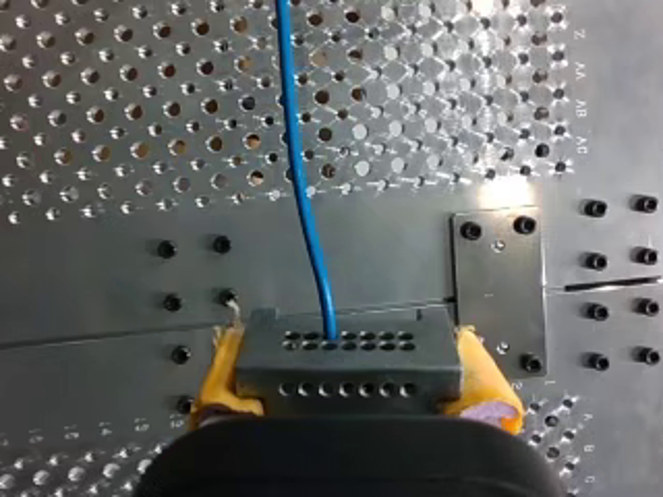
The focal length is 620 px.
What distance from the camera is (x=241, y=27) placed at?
33.4 centimetres

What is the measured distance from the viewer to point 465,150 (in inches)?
13.71

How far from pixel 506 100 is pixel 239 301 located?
0.186 m

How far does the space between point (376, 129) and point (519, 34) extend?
9.2 cm

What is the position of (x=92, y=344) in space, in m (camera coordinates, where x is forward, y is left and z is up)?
(0.351, 0.134, -0.054)

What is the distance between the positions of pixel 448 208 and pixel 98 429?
237mm

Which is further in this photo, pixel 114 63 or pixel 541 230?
pixel 541 230

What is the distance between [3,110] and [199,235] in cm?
12.0

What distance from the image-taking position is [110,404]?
14.03 inches

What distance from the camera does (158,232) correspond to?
0.346m

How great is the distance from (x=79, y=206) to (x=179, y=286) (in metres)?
0.068

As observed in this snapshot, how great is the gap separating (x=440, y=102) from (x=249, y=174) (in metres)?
0.112

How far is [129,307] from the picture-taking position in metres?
0.350

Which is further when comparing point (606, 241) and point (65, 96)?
point (606, 241)

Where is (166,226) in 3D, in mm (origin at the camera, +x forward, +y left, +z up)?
(346, 91, 12)

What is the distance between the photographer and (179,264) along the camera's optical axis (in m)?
0.348

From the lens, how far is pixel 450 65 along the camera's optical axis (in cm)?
34.2

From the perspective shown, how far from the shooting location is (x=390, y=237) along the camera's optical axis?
35.2cm

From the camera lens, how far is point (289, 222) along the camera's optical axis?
34.9cm

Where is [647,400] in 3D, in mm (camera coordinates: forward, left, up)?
(372, -190, -92)
